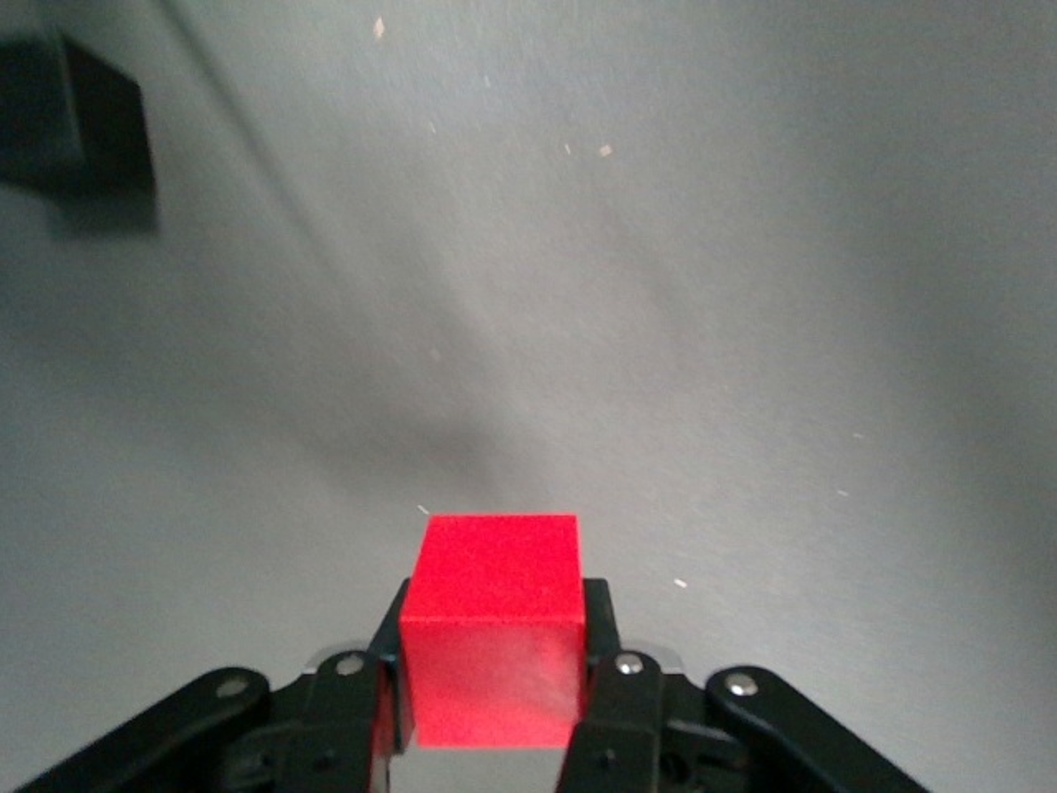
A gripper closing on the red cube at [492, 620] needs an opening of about 3.5 cm.
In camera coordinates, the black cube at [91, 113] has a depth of 19.1 cm.
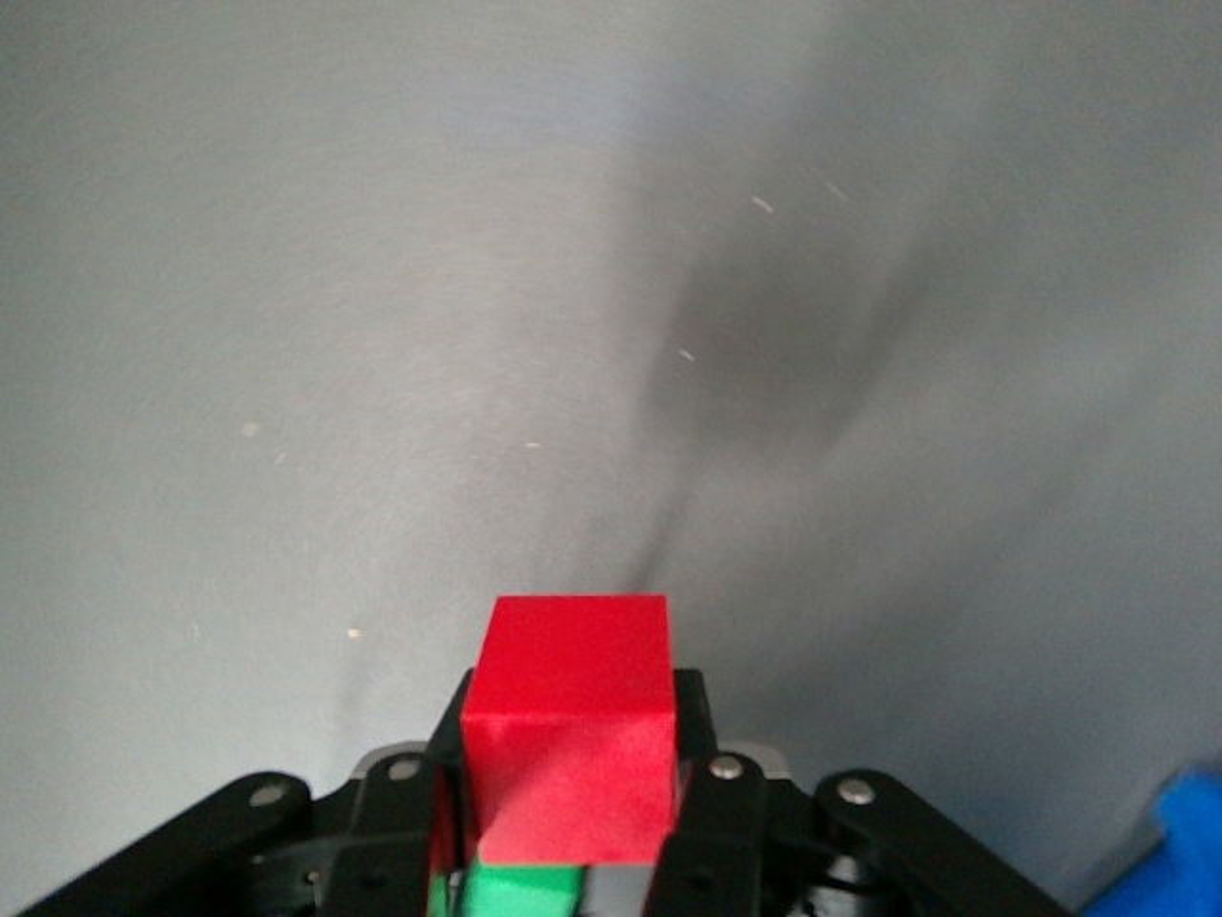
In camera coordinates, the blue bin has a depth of 24.5 cm.
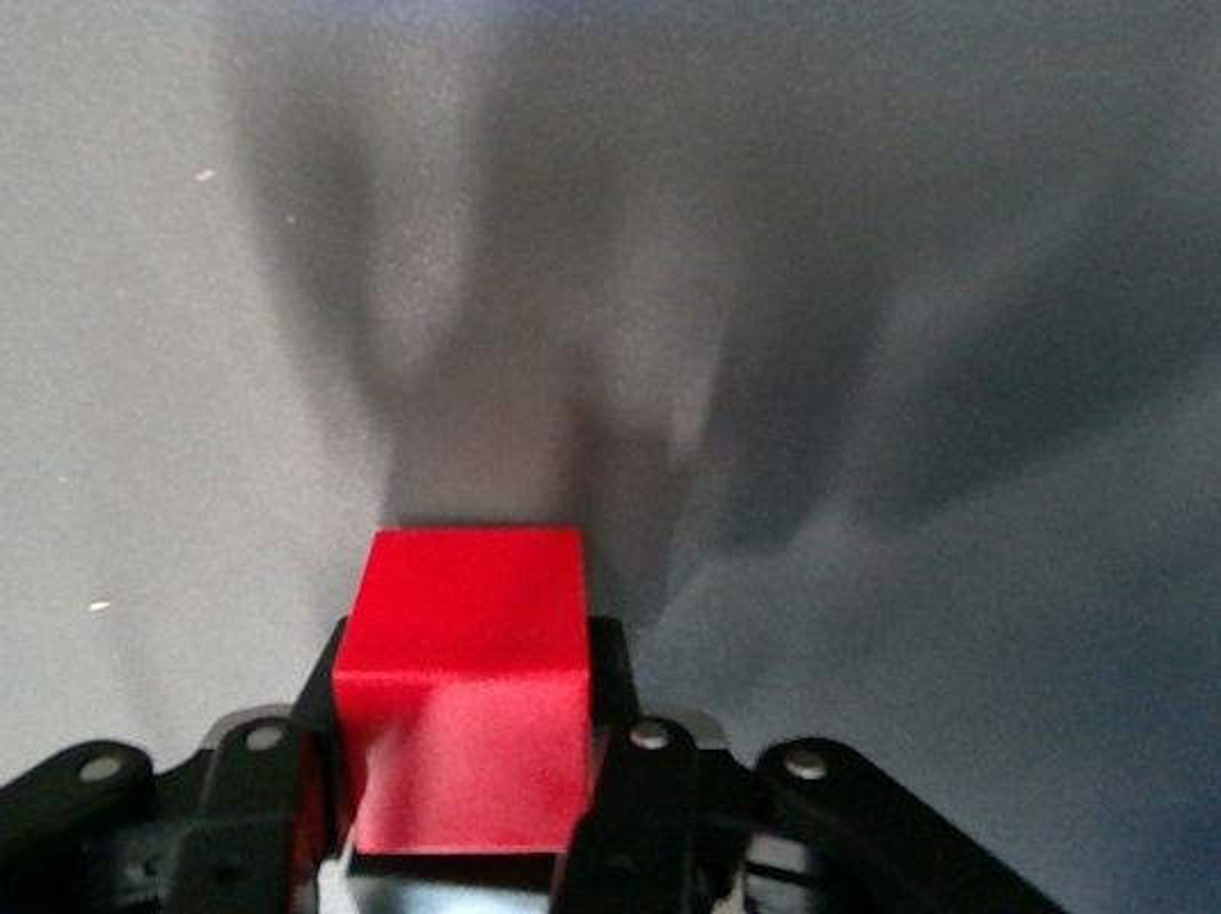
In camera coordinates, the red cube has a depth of 11.9 cm.
